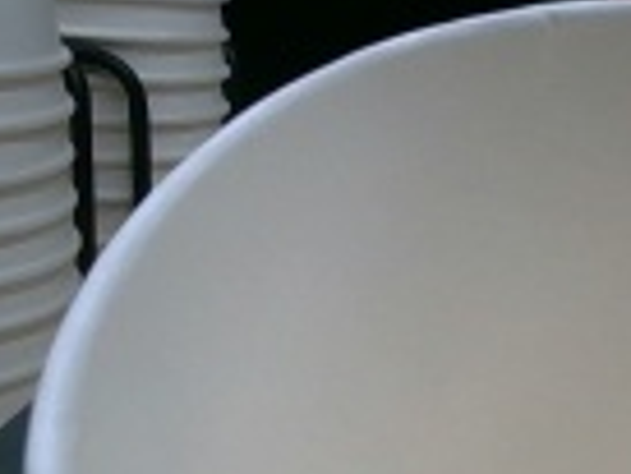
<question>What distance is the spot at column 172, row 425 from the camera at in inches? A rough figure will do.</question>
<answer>3 inches</answer>
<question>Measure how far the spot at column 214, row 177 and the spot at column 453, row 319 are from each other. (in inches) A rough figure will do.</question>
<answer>1 inch</answer>
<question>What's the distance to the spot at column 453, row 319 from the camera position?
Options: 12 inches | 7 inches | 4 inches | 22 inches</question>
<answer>4 inches</answer>
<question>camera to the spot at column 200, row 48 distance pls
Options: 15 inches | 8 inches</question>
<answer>15 inches</answer>
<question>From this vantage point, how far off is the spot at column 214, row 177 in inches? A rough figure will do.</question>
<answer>3 inches</answer>
